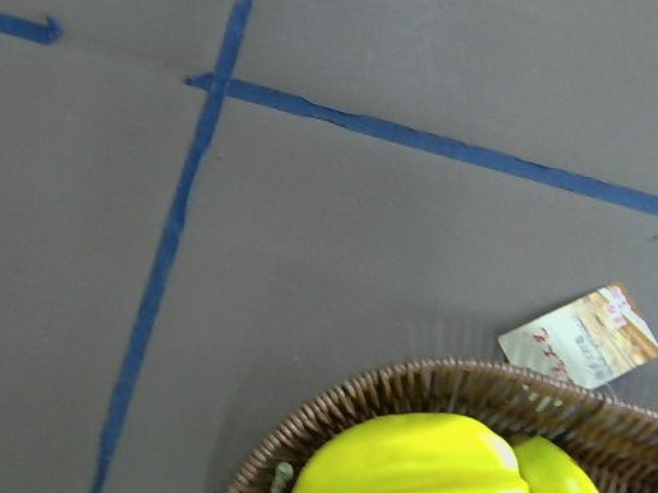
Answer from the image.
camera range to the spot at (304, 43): 371 mm
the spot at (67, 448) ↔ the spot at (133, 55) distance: 208 mm
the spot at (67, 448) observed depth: 348 mm
